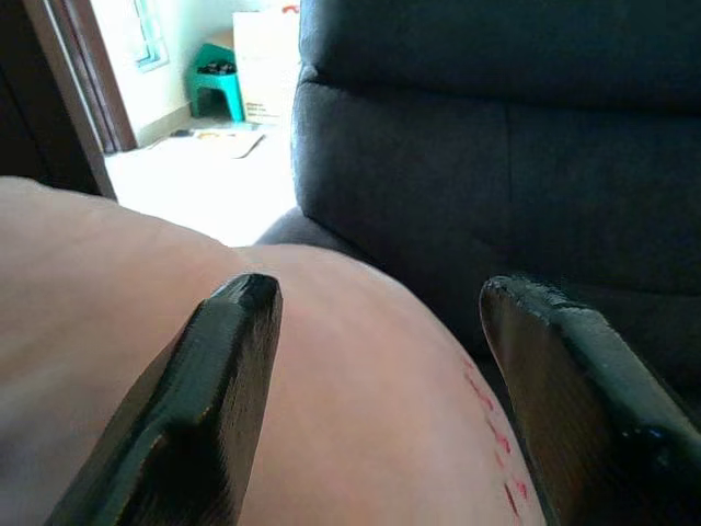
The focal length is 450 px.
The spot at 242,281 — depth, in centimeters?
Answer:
The spot at 242,281 sits about 9 centimeters away.
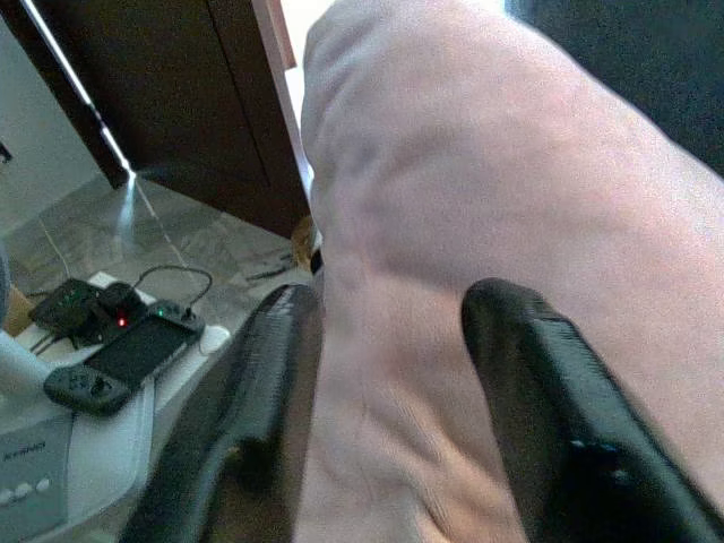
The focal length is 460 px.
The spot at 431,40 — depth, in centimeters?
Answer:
The spot at 431,40 sits about 15 centimeters away.
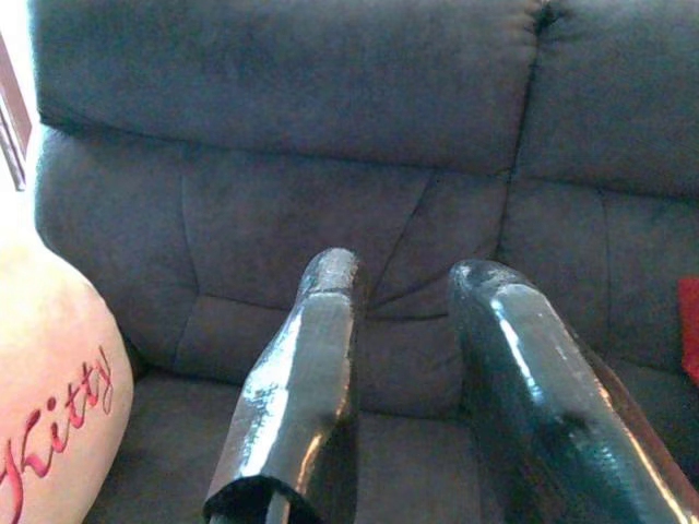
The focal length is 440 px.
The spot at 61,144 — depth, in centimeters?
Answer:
The spot at 61,144 sits about 57 centimeters away.
